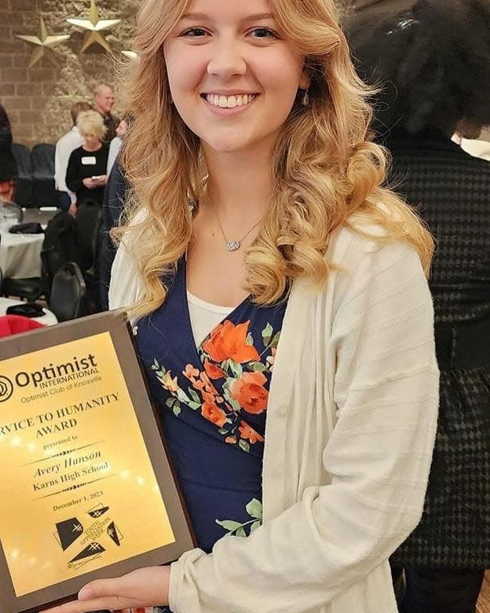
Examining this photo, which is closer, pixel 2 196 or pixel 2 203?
pixel 2 203

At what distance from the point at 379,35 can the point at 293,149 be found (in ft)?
2.86

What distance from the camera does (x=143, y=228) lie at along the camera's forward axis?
4.01 feet

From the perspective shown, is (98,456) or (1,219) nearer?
(98,456)

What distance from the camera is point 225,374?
3.41 feet

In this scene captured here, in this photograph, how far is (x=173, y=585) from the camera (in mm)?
999

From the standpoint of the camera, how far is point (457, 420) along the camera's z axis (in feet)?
5.74

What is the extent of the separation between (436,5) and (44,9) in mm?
10595

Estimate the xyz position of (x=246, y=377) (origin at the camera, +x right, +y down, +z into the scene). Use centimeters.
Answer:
(0, 9, 102)

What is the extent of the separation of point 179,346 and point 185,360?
24 mm

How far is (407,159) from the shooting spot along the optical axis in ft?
5.92

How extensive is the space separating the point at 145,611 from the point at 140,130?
73 centimetres

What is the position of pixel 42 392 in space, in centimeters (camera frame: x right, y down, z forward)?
(-25, 11, 99)

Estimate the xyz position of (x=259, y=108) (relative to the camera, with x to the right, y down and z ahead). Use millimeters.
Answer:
(18, -249, 1002)

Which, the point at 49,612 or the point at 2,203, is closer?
the point at 49,612

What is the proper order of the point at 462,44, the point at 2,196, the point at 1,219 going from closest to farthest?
the point at 462,44 → the point at 1,219 → the point at 2,196

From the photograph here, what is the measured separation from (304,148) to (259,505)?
0.49 metres

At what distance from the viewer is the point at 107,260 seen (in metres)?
3.20

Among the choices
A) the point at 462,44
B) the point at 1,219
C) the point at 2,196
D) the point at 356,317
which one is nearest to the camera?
the point at 356,317

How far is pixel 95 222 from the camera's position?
19.1ft

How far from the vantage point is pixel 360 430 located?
94 centimetres

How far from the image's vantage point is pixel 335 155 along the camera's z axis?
1.08 m

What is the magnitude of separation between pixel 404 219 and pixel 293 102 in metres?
0.23
